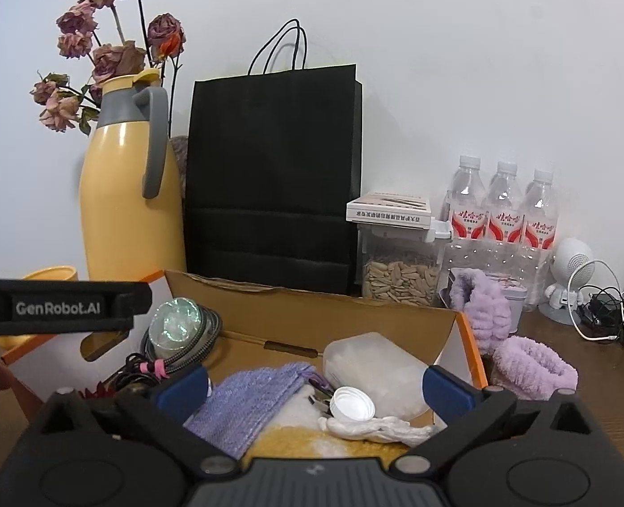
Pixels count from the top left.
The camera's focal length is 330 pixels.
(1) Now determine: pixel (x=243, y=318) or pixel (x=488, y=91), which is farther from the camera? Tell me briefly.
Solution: Pixel (x=488, y=91) is further.
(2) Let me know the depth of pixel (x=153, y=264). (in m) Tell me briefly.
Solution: It's 0.361 m away.
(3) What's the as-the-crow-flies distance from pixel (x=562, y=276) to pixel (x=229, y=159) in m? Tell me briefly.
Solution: It comes to 0.538 m.
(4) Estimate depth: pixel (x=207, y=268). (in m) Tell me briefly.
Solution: Pixel (x=207, y=268) sits about 0.496 m away.
